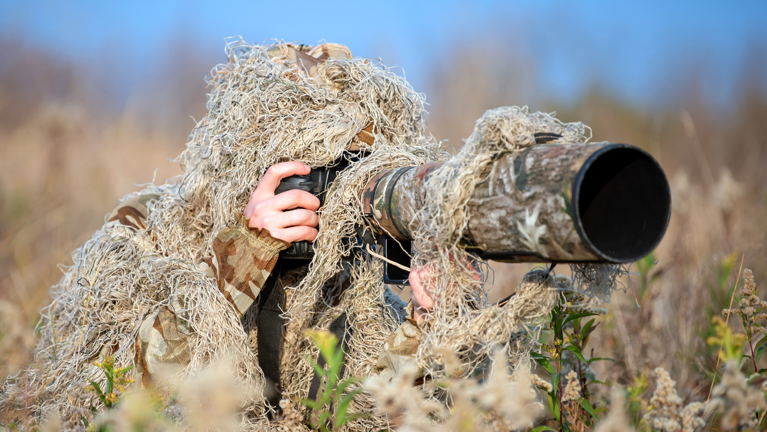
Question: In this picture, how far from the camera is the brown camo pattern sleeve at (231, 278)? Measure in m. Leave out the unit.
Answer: 0.726

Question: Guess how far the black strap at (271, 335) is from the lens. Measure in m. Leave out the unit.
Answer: 0.775

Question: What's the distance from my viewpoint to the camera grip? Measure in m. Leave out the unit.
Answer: 0.736

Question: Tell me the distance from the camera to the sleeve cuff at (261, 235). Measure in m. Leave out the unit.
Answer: 0.723

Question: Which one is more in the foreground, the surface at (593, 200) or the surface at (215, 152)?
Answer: surface at (593, 200)

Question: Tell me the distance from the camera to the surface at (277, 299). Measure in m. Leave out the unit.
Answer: 0.781

